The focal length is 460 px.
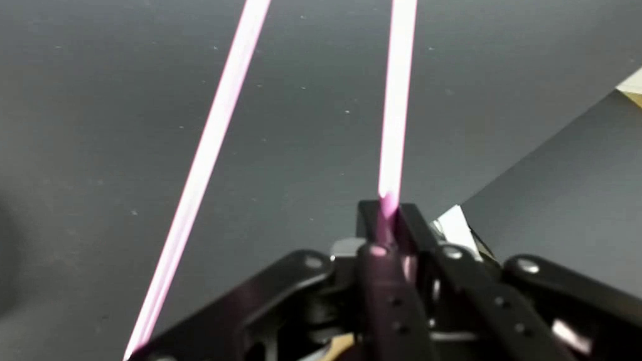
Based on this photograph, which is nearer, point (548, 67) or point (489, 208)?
point (548, 67)

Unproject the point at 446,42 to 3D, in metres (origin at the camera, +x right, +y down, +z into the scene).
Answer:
(0.144, -0.159, 0.536)

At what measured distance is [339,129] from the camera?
52.5cm

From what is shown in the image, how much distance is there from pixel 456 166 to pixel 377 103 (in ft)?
0.487

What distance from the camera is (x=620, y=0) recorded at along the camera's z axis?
1.982 feet

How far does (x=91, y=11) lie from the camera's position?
1.307 feet

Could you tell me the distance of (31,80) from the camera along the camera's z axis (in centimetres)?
39.9

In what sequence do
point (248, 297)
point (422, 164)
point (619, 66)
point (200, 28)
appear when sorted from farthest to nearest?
point (619, 66)
point (422, 164)
point (200, 28)
point (248, 297)

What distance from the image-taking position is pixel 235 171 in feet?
1.630

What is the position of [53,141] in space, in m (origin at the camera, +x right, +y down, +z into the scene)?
(-0.250, -0.036, 0.421)

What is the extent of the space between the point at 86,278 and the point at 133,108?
18.8 cm

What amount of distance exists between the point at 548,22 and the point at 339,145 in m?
0.303

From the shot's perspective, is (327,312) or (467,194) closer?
(327,312)

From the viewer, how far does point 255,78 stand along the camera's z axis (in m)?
0.470

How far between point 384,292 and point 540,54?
0.580 m

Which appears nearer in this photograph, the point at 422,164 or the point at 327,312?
the point at 327,312

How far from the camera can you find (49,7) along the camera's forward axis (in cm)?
38.6

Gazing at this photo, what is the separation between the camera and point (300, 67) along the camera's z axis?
48.5 centimetres

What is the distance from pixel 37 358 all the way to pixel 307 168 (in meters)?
0.356

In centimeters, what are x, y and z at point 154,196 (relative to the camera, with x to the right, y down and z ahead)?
(-17.3, 1.6, 47.3)

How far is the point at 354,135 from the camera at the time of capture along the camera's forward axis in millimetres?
535

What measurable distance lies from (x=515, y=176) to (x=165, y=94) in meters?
0.679

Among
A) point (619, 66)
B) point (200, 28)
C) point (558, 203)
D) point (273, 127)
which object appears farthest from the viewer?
point (558, 203)
